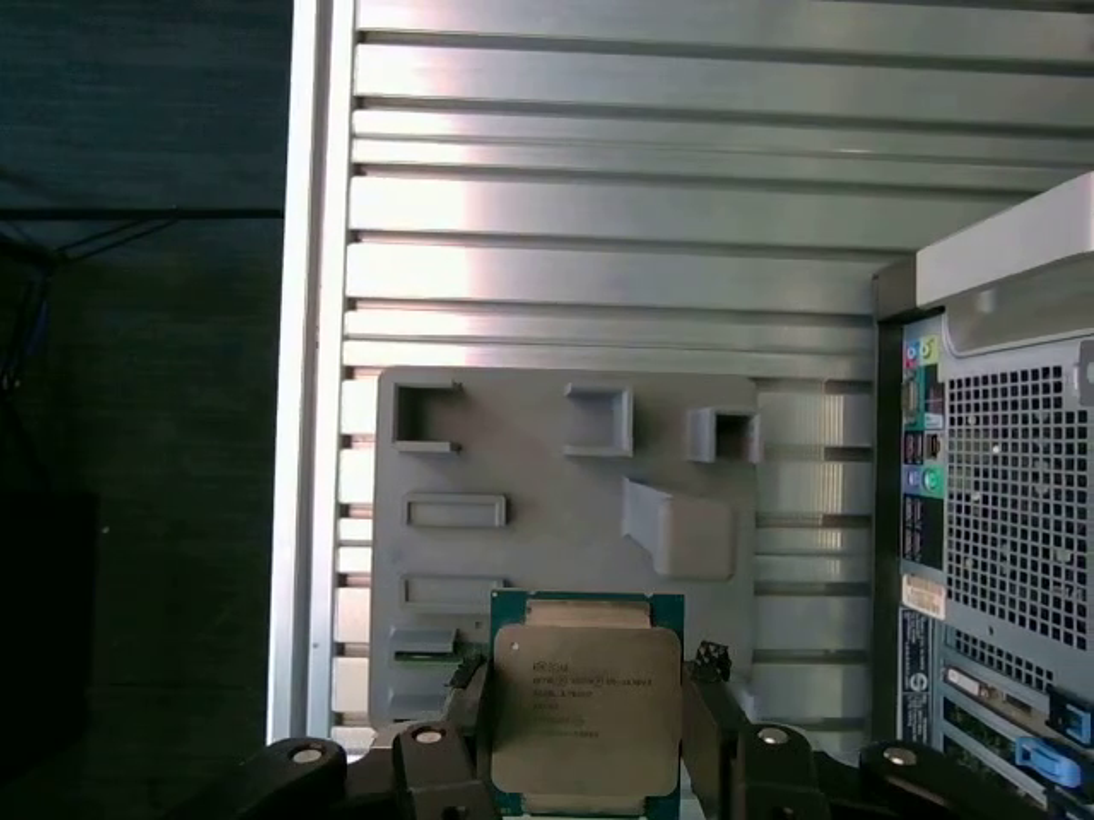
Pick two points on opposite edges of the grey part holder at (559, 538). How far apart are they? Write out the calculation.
Physical size ≈ 21.6 cm
Edge pixels: (375, 545), (752, 545)
Size in pixels = 752 - 375 = 377 px
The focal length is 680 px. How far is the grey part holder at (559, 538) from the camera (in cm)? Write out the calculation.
Distance from the camera = focal length · physical size / size in pixels = 680 · 21.6 / 377 = 39.0 cm
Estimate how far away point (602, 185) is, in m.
0.398
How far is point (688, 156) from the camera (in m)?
0.399
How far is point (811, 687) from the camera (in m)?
0.394
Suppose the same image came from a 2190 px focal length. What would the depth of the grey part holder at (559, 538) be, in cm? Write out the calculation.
Distance from the camera = focal length · physical size / size in pixels = 2190 · 21.6 / 377 = 125.5 cm
